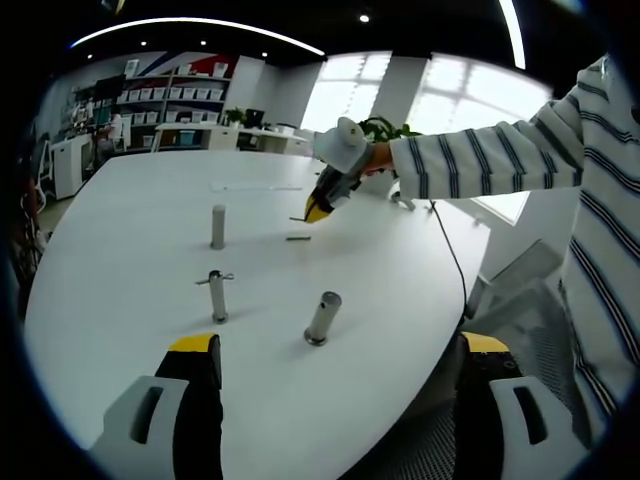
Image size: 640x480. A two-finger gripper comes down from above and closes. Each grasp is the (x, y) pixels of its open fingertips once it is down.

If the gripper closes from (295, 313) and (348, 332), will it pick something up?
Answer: Yes

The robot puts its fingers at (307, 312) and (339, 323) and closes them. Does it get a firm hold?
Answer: Yes

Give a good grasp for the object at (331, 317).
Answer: [[306, 311], [339, 326]]

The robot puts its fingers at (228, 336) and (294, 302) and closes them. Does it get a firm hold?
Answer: No

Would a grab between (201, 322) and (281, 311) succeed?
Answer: No

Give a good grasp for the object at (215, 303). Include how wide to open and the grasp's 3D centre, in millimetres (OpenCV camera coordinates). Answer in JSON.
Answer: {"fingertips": [[179, 300], [253, 293]], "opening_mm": 80, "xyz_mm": [-117, 52, 182]}

